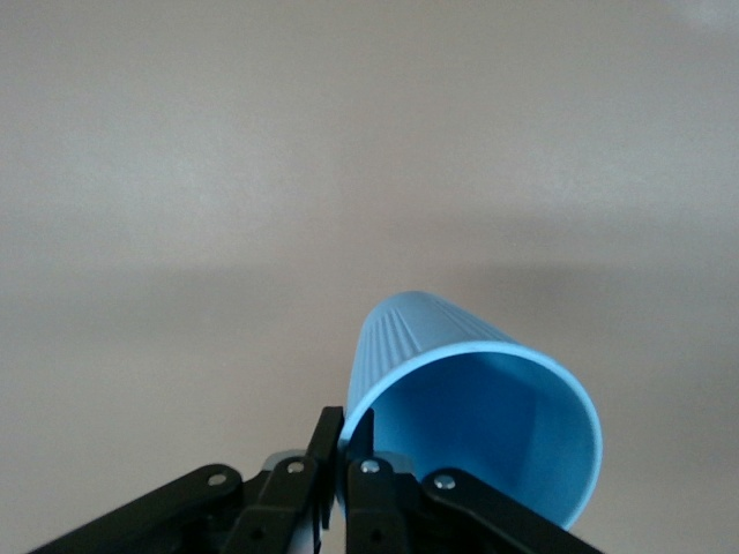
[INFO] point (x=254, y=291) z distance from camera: 18.7 in
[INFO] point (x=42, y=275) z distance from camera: 18.3 in
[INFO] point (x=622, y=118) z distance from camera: 17.7 in
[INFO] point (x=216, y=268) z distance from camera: 18.4 in
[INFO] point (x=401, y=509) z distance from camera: 4.0 in
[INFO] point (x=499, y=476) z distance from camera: 7.0 in
